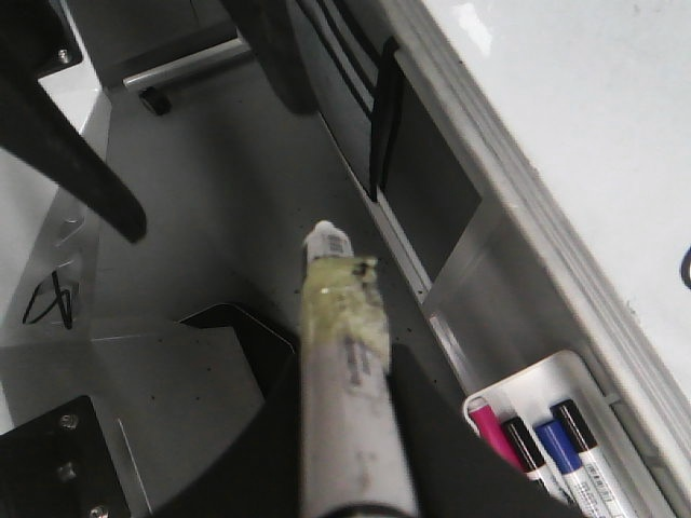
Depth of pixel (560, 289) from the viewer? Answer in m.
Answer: 0.223 m
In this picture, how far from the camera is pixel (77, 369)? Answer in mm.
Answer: 474 mm
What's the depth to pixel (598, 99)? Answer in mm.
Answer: 215 mm
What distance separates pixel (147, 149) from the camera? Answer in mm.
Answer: 1218 mm
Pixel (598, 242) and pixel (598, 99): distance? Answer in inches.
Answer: 2.3 in
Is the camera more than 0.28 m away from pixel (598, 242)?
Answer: no
